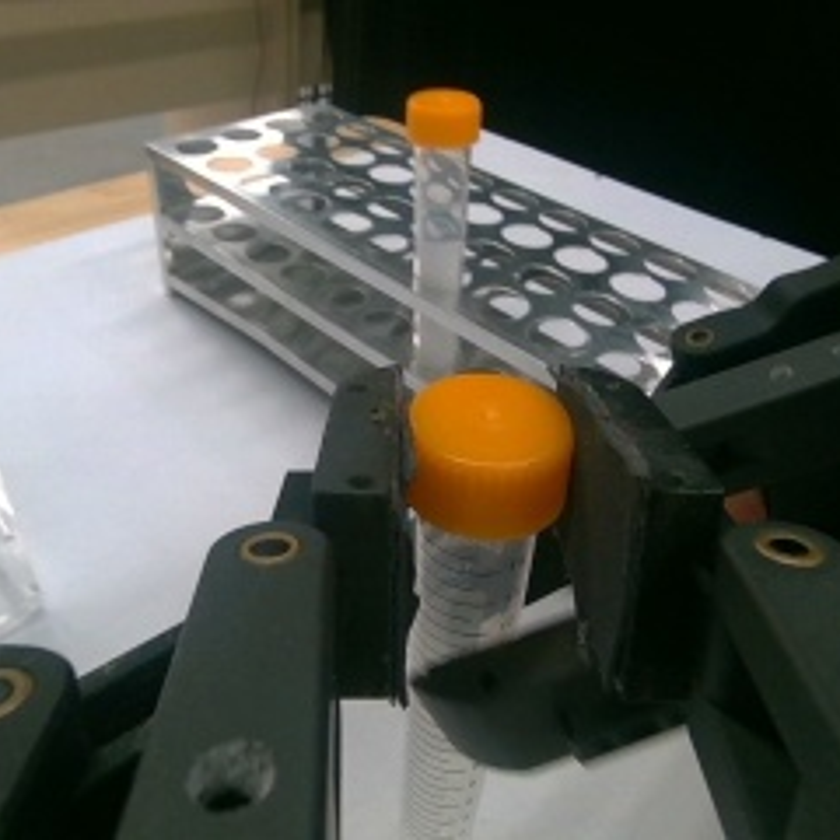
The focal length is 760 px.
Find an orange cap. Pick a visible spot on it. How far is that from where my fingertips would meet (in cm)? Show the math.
Where the fingertips would meet: at (470, 433), depth ≈ 11.2 cm
Orange cap: at (491, 428), depth ≈ 9.4 cm
Ahead = object depth − fingertip depth = 9.4 − 11.2 = -1.8 cm
Right of the fingertips ≈ 0.1 cm
Down from the fingertips ≈ -0.1 cm
Distance = √(ahead² + right² + down²) = √((-1.8)² + 0.1² + (-0.1)²) = 1.8 cm
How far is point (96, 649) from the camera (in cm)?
21.4
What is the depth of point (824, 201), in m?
0.93
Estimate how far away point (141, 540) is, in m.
0.25
